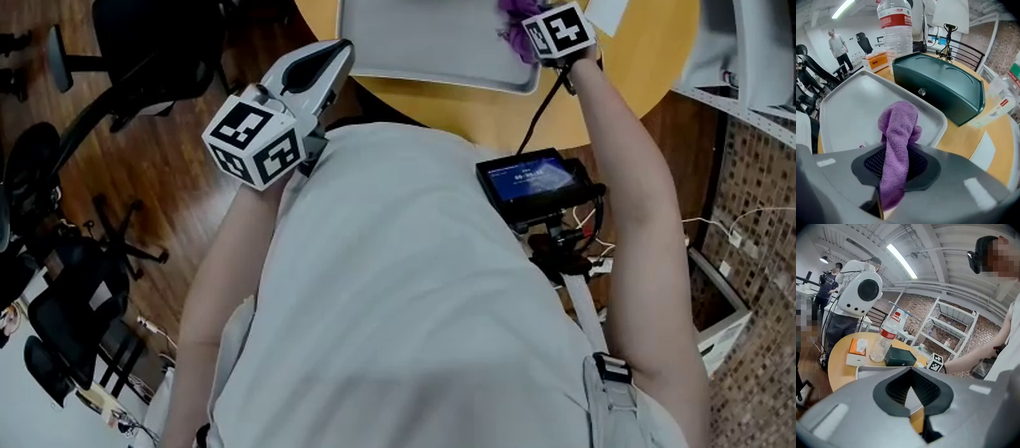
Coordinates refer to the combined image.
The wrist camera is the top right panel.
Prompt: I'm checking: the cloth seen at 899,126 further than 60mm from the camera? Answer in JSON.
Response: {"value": true}

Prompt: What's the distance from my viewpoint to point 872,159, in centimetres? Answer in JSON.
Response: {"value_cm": 5.8}

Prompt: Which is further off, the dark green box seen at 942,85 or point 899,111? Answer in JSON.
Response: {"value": "dark green box seen at 942,85"}

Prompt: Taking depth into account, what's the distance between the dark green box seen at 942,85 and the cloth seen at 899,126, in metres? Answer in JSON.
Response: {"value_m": 0.120}

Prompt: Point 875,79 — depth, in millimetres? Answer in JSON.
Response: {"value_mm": 222}

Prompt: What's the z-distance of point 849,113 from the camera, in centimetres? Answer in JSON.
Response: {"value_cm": 15.2}

